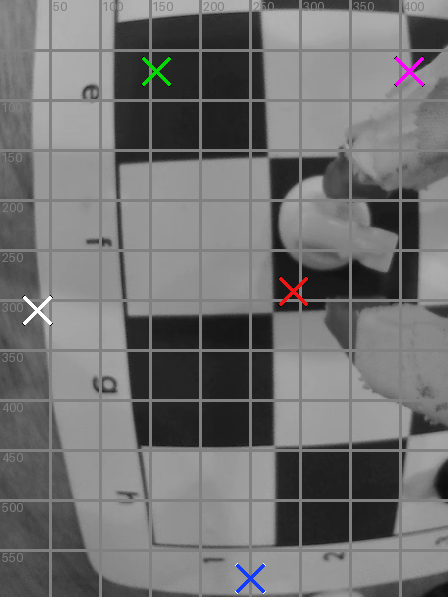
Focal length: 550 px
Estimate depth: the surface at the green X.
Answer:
0.125 m.
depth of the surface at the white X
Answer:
0.141 m.
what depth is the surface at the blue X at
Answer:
0.156 m.
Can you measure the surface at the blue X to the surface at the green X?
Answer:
0.153 m.
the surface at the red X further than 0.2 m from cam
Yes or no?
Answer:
No.
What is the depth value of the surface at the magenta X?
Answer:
0.121 m.
